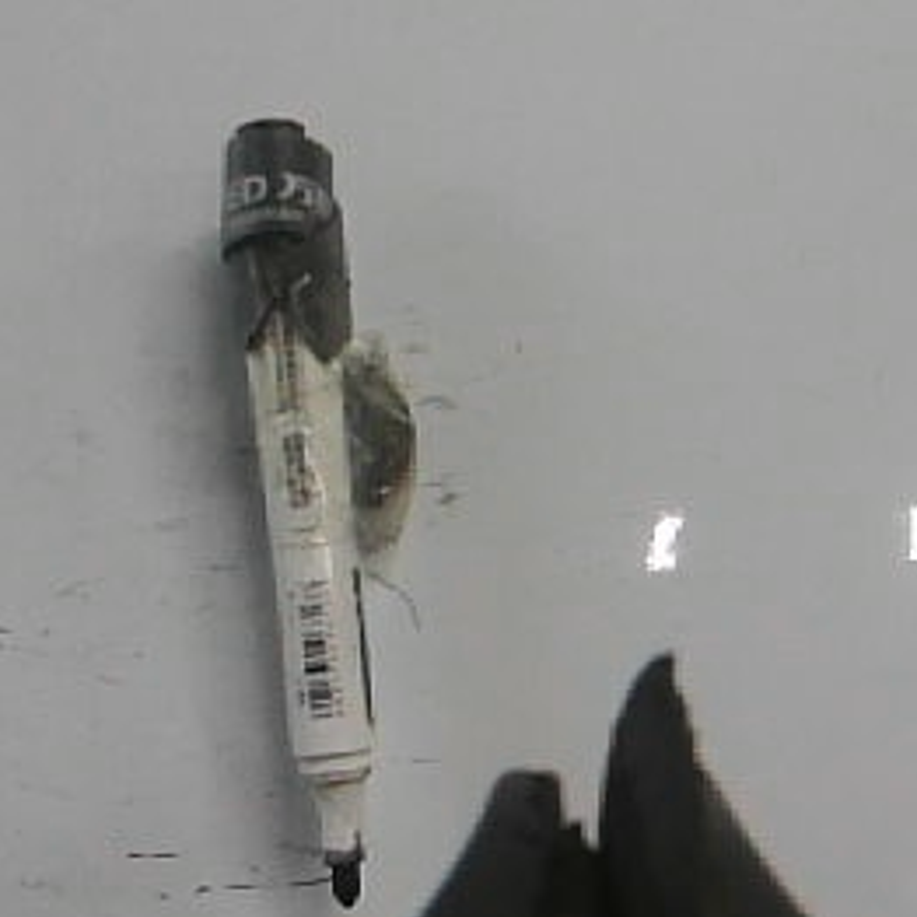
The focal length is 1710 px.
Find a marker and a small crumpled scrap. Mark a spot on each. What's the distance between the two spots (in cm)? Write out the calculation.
Marker: at (302, 526), depth ≈ 29.7 cm
Small crumpled scrap: at (383, 456), depth ≈ 31.2 cm
Difference across the image ≈ 1.7 cm
Depth difference = 31.2 - 29.7 = 1.5 cm
Straight-line distance = √(difference across the image² + depth difference²) = √(1.7² + 1.5²) = 2.3 cm
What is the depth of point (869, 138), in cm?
33.6
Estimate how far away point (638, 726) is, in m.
0.12
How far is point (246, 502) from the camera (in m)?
0.32
